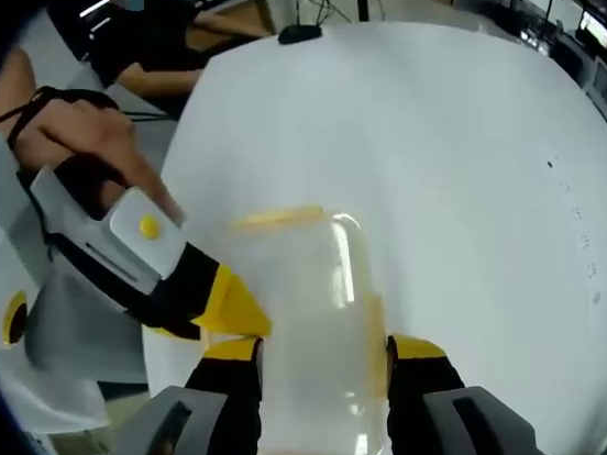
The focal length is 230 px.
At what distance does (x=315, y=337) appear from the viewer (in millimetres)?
186

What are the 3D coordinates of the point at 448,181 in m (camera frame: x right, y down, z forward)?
(0.153, -0.049, 0.210)

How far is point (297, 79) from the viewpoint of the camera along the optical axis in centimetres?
32.6

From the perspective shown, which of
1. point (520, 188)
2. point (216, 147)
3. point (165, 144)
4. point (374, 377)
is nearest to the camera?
point (374, 377)

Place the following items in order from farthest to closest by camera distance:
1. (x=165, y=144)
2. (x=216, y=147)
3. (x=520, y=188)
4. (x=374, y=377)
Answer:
(x=165, y=144) → (x=216, y=147) → (x=520, y=188) → (x=374, y=377)

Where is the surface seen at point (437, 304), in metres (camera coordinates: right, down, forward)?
(0.116, 0.069, 0.172)

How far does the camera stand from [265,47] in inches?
16.33

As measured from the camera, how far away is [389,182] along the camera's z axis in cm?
22.4

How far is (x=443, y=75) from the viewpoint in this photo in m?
0.276

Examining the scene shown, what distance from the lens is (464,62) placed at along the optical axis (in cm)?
28.7

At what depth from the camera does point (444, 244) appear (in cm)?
18.9

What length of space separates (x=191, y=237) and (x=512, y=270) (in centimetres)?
35.3

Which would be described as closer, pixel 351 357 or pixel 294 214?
pixel 351 357

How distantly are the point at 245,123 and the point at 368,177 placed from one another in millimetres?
196

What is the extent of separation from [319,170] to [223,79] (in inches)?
13.11

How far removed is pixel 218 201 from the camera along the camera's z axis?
26.2 cm

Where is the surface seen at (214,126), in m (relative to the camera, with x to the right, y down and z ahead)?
(-0.140, -0.156, 0.321)

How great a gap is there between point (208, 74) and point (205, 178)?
0.335m

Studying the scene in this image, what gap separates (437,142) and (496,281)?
0.563ft

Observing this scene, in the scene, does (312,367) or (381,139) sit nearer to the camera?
(312,367)

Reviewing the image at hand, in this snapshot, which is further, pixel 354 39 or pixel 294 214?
pixel 354 39

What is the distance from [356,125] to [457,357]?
0.905 ft

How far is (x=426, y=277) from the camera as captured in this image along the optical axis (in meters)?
0.183
